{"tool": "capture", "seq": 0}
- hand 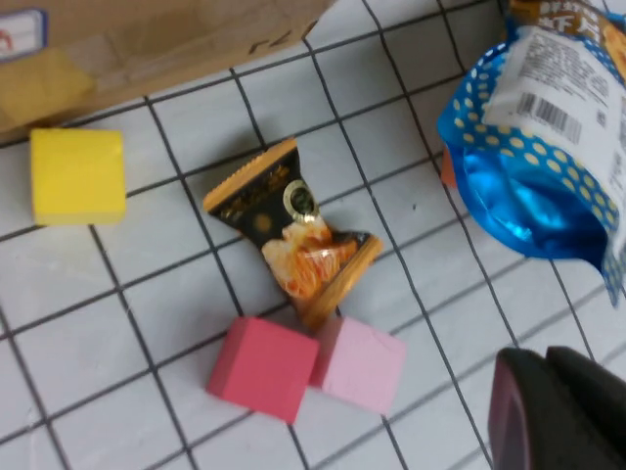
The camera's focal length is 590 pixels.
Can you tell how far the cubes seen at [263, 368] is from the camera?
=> Roughly 26 centimetres from the viewpoint.
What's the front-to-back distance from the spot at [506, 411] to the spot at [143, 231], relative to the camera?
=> I'd say 18 centimetres.
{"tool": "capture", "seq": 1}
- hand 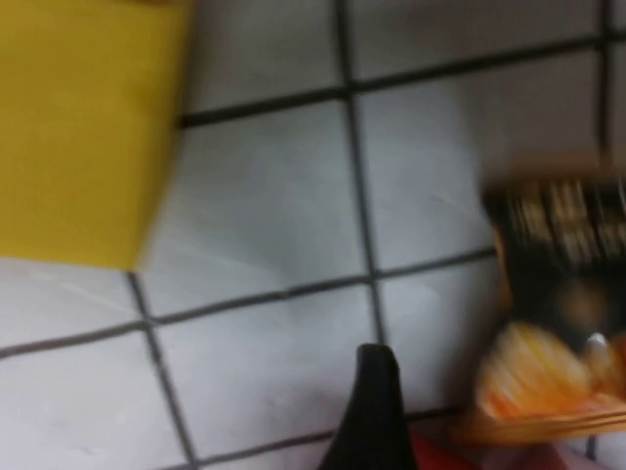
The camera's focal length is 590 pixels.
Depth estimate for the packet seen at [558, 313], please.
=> The camera is 13 centimetres from the packet seen at [558, 313].
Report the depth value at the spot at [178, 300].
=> 13 centimetres.
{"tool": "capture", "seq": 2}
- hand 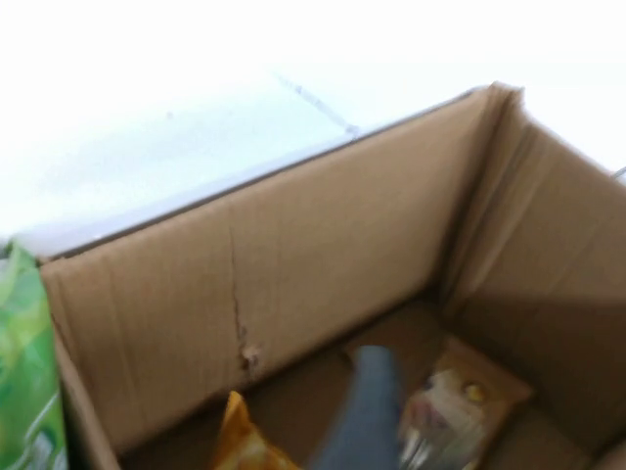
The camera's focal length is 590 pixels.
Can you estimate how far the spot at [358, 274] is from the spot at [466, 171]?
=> Straight line: 9 centimetres.
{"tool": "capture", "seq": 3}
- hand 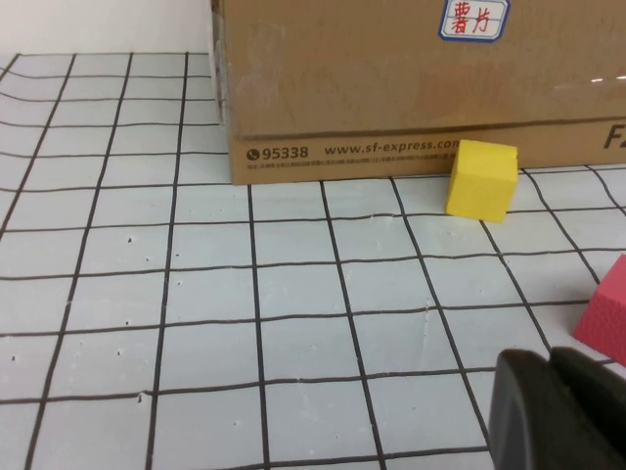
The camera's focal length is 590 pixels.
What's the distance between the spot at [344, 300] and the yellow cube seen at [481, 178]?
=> Somewhere around 11 centimetres.
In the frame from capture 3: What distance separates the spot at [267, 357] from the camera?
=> Looks like 29 centimetres.
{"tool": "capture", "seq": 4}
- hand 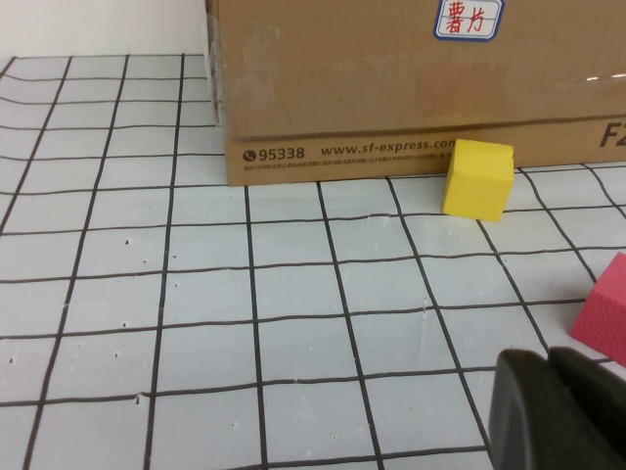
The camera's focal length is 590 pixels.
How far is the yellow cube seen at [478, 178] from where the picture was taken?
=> I'd estimate 35 centimetres.
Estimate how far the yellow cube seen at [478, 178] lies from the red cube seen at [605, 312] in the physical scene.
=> Estimated: 11 centimetres.
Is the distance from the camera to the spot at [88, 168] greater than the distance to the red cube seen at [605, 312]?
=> yes
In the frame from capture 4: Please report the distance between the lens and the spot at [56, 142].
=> 42 centimetres, roughly.
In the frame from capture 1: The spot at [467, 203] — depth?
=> I'd estimate 13 centimetres.
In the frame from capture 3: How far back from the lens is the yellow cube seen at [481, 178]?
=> About 35 centimetres from the camera.
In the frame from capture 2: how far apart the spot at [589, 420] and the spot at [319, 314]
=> About 20 centimetres.
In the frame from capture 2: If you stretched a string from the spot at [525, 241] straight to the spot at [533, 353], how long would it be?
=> Around 9 centimetres, point to point.
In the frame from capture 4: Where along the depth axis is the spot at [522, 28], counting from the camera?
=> 34 centimetres from the camera.
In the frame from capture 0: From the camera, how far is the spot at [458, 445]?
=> The depth is 32 centimetres.
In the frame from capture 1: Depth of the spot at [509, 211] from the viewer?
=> I'd estimate 13 centimetres.
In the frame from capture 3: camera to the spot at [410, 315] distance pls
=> About 31 centimetres from the camera.
